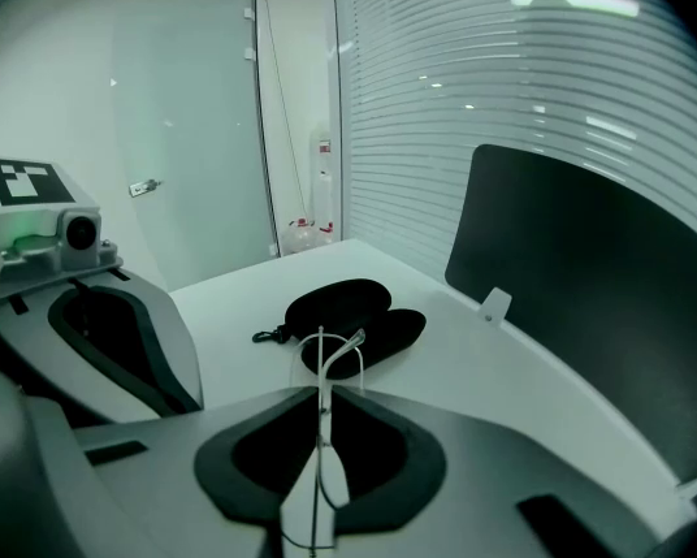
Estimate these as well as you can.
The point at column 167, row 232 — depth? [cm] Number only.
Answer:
91.5
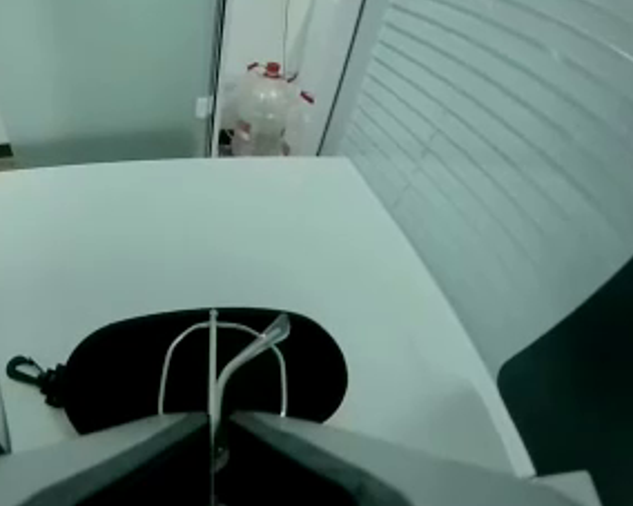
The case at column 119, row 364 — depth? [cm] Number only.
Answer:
16.3
